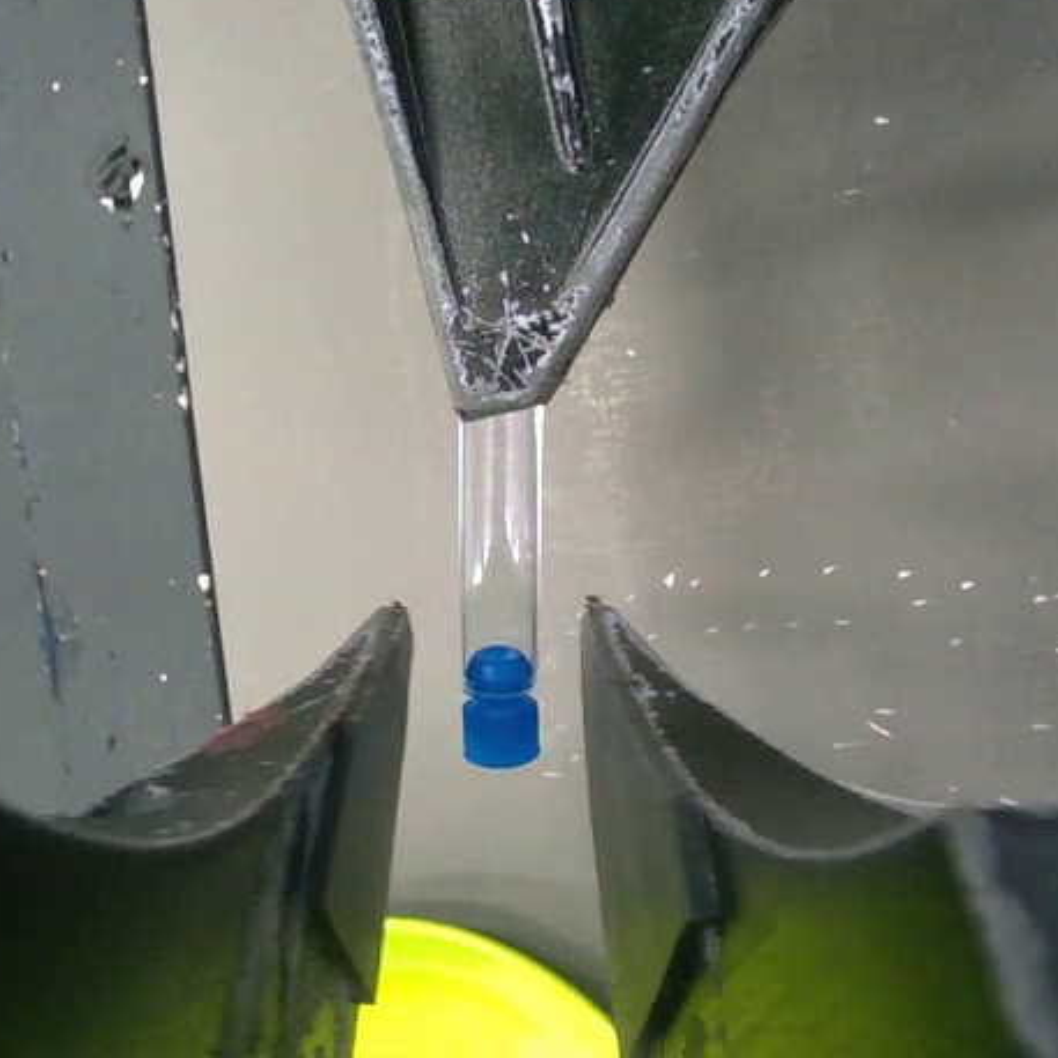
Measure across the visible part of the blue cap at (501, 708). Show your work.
True span ~ 1.8 cm
Opposite edges: (501, 647), (501, 769)
Span in the image = 769 - 647 = 122 px
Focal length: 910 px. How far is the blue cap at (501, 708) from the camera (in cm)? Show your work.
Depth = focal length * true span / span in the image = 910 * 1.8 / 122 = 13.4 cm
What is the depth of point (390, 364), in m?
0.24
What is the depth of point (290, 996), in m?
0.07
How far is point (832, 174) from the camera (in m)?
0.20
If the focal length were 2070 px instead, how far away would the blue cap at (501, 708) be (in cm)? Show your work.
Depth = focal length * true span / span in the image = 2070 * 1.8 / 122 = 30.5 cm
